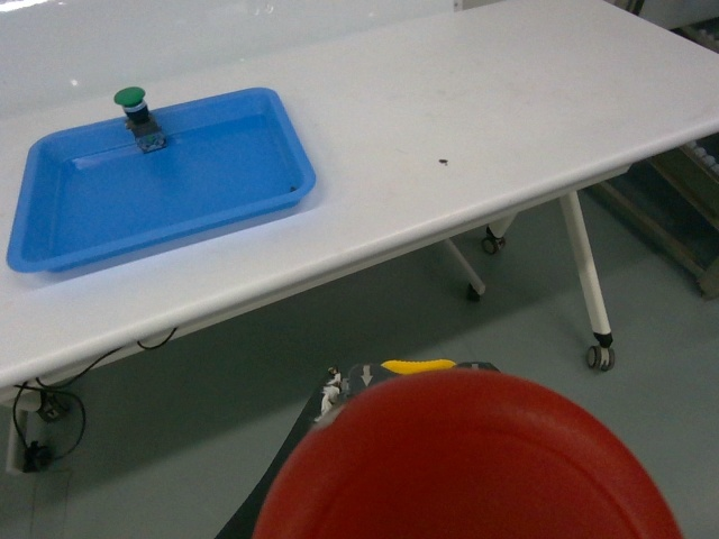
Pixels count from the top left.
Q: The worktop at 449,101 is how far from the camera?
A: 0.661 m, roughly.
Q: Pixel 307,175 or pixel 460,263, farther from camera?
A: The farther one is pixel 460,263.
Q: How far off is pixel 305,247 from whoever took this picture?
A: Approximately 0.489 m.
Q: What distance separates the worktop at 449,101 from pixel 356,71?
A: It comes to 0.171 m.
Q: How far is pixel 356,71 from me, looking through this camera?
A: 0.726 m from the camera.
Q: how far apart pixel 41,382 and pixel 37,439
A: Roughly 0.863 m in a straight line.
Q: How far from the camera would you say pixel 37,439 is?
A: Roughly 1.092 m from the viewpoint.
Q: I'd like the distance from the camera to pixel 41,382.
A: It's roughly 0.440 m from the lens.
